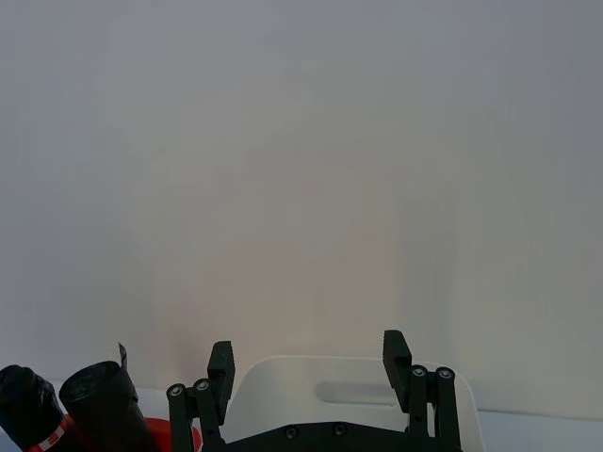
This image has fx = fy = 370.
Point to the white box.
column 349, row 390
